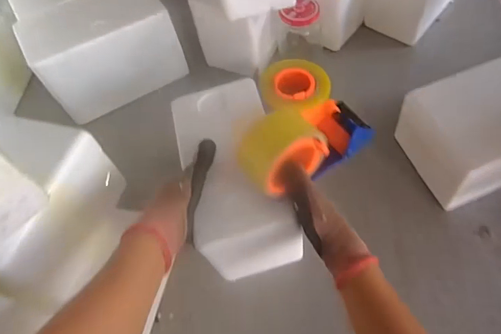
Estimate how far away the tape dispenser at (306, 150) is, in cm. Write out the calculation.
Edges: (245, 173), (352, 111)
Physical size ≈ 13.9 cm
Size in the image = √((352 - 245)² + (173 - 111)²) = 124 px
Focal length ≈ 400 px
Depth = focal length × physical size / size in the image = 400 × 13.9 / 124 = 44.8 cm
